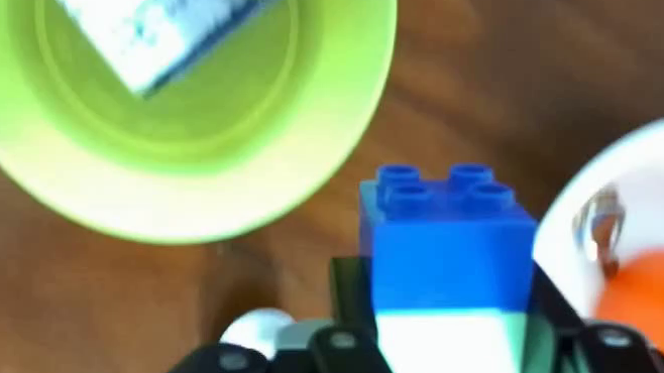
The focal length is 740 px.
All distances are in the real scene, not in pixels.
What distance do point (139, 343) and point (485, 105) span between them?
0.15 m

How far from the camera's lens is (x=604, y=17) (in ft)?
0.92

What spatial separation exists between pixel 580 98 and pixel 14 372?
22.5 cm

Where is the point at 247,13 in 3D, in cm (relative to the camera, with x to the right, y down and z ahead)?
(-2.2, -4.6, 19.8)

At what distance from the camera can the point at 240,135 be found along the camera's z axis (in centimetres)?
24.0

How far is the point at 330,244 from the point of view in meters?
0.27

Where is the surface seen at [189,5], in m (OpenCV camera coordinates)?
(-0.037, -0.046, 0.191)

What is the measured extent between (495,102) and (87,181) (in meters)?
0.15

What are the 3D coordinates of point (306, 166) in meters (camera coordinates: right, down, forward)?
(-0.007, -0.006, 0.213)

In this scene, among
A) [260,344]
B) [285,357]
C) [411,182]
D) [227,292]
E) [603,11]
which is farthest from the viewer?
[603,11]

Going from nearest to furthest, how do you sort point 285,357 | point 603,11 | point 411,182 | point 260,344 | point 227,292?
point 285,357 < point 411,182 < point 260,344 < point 227,292 < point 603,11

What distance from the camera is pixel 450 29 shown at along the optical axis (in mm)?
267

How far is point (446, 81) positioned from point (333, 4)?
0.06m

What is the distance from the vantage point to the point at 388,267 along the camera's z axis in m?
0.14

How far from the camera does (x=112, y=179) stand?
20.4 centimetres

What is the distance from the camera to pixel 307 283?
10.40 inches

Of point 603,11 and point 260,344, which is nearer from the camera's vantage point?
point 260,344

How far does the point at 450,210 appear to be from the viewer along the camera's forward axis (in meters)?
0.15

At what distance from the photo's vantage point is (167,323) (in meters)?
0.25

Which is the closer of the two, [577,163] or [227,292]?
[227,292]

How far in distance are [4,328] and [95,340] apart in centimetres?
2.9

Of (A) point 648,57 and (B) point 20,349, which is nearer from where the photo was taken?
(B) point 20,349
